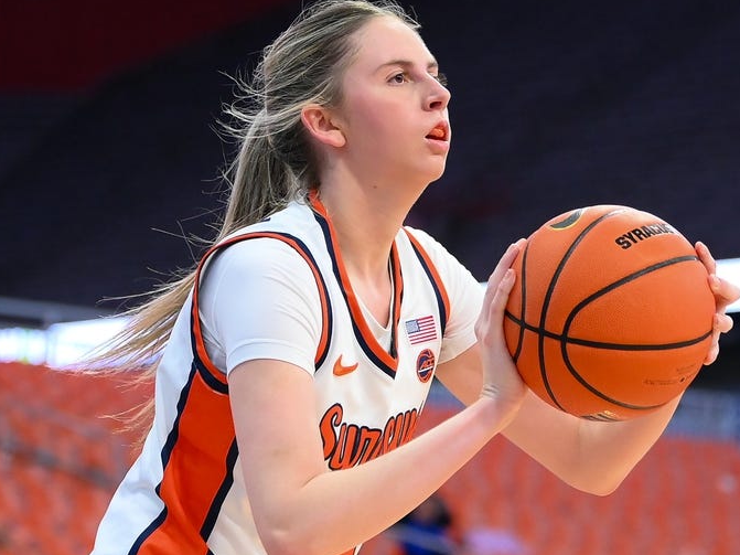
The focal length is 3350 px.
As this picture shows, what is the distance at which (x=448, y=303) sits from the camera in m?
5.41

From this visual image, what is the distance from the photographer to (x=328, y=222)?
16.1 ft

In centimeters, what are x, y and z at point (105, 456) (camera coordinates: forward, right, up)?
(2355, -186, -126)

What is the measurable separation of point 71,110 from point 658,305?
4305 cm

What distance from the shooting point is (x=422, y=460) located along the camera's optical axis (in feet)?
14.3

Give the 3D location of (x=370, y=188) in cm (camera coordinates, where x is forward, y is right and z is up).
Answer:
(501, 0, 13)

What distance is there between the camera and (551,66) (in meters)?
44.1

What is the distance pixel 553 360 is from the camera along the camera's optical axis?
476 centimetres

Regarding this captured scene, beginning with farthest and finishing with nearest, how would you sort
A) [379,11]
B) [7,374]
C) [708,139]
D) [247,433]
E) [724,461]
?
[708,139], [724,461], [7,374], [379,11], [247,433]

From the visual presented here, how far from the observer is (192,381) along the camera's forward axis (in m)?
4.67

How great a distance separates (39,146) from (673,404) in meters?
42.0

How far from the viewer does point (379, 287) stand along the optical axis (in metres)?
5.04

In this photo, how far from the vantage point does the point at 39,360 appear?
28.8 meters

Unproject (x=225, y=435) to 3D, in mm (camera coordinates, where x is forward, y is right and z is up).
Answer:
(4615, -199, -218)

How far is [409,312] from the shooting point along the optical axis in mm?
5101

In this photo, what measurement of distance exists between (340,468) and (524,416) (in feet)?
2.43

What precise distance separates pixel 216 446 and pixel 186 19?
44951 millimetres

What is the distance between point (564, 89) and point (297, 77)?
3832cm

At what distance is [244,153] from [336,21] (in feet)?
1.10

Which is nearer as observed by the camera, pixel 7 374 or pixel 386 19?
pixel 386 19

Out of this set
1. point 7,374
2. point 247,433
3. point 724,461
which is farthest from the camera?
point 724,461

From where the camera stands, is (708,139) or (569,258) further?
(708,139)

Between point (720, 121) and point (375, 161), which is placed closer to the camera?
point (375, 161)
